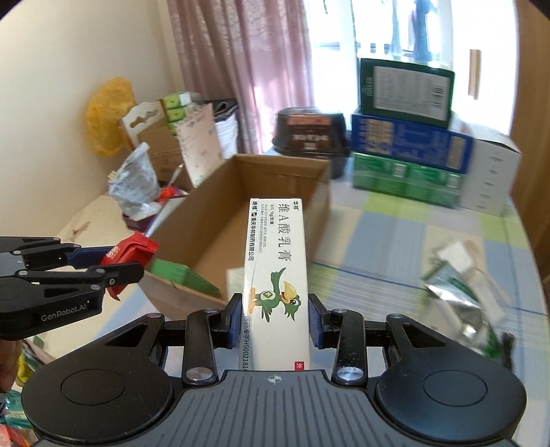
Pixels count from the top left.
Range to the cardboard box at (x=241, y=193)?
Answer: 58 centimeters.
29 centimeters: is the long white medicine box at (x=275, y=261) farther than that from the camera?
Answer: No.
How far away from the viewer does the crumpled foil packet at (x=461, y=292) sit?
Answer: 30 centimeters.
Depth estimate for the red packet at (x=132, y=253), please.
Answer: 18 centimeters.
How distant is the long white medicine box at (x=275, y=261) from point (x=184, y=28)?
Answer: 206 centimeters.
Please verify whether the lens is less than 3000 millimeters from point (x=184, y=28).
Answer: Yes.
